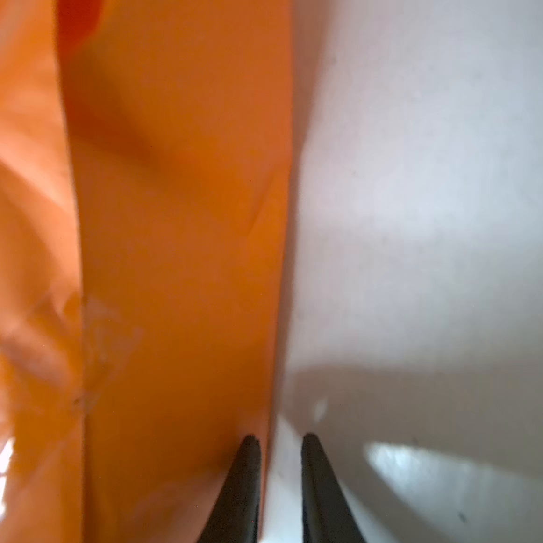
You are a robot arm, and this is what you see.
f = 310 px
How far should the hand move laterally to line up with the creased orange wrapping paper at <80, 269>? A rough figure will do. 4cm to the left
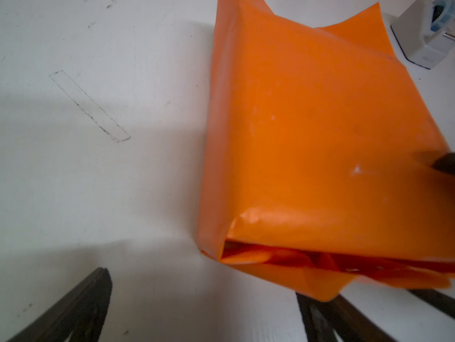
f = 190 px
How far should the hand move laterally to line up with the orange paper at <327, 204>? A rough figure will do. 5cm to the right
